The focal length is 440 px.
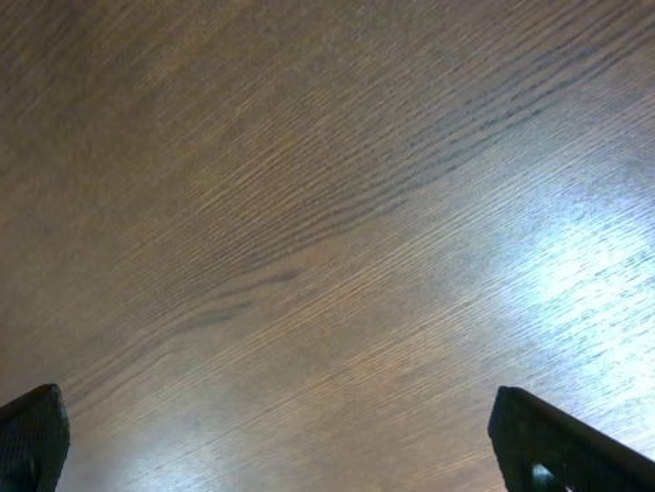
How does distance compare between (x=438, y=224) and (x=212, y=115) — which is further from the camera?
(x=438, y=224)

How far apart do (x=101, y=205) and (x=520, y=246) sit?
24.9 cm

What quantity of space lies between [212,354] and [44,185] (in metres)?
0.150

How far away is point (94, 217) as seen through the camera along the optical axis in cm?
25.7

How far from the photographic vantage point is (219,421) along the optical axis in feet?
1.023

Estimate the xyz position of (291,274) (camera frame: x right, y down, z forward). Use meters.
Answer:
(-0.023, 0.017, 0.272)

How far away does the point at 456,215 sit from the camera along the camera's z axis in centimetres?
26.0

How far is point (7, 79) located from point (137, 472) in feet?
0.946

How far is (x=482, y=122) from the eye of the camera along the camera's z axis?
242mm

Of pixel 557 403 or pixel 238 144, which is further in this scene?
pixel 557 403

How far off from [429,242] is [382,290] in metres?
0.040

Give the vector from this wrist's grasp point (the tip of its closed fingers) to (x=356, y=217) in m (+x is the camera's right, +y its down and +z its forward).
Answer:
(0.026, -0.051, 0.165)

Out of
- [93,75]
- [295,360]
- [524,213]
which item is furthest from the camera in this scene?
[295,360]

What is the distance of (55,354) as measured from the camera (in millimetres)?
291

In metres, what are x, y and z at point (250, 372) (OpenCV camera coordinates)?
(-0.053, 0.086, 0.297)

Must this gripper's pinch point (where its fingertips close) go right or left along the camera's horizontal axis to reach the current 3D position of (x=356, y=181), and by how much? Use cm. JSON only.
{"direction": "right", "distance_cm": 2.6}

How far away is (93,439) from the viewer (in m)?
0.318

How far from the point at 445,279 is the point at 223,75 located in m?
0.173

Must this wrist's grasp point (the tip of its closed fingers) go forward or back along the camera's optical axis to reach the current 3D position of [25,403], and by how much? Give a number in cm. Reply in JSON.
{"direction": "back", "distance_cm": 1.9}

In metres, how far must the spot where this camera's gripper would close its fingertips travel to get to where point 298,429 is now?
0.240

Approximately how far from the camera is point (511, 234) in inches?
10.42

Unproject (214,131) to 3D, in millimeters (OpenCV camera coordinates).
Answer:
(-63, -64, 241)

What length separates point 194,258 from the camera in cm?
26.8

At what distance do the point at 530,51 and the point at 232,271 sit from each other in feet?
0.655

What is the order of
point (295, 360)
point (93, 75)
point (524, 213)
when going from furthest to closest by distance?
1. point (295, 360)
2. point (524, 213)
3. point (93, 75)

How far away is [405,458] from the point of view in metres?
0.323
